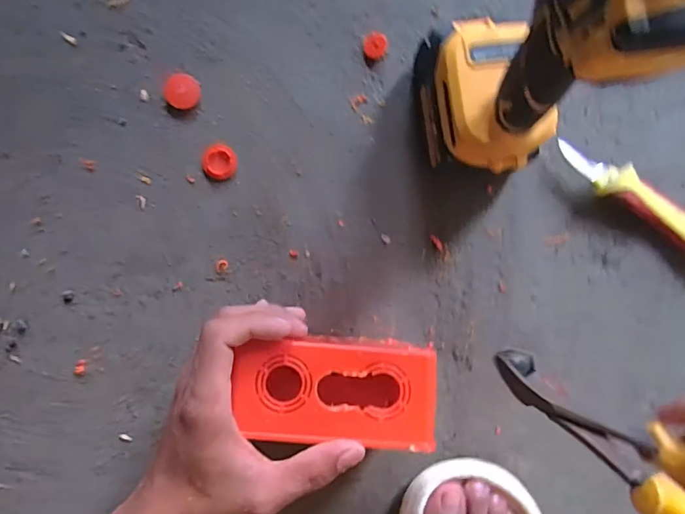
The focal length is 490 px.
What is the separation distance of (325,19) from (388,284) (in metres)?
0.225

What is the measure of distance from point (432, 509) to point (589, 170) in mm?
292

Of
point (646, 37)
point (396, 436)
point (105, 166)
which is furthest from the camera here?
point (105, 166)

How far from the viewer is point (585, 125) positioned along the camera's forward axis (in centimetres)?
41.8

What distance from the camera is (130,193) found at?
0.397 m

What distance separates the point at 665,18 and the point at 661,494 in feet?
0.688

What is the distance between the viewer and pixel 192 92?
0.396 meters

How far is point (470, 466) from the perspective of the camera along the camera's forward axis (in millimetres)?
387

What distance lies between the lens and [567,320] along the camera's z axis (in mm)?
413

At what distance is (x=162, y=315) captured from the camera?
15.65 inches

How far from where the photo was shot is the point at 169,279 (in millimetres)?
400

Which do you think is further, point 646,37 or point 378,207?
point 378,207

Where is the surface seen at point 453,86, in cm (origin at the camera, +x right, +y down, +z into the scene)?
(7.5, -11.4, 33.0)

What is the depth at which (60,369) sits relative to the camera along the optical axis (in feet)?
1.302

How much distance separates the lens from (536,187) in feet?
1.355

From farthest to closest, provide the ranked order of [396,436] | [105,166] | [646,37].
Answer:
[105,166]
[396,436]
[646,37]

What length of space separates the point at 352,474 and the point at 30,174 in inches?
13.92

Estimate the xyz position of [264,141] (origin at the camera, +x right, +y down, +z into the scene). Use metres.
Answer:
(-0.063, -0.093, 0.401)

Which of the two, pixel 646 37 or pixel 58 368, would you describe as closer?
pixel 646 37

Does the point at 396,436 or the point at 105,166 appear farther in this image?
the point at 105,166

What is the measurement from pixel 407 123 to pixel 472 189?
0.077m

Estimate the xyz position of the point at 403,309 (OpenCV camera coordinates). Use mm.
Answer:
(51, 43, 409)

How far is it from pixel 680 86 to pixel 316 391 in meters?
0.401
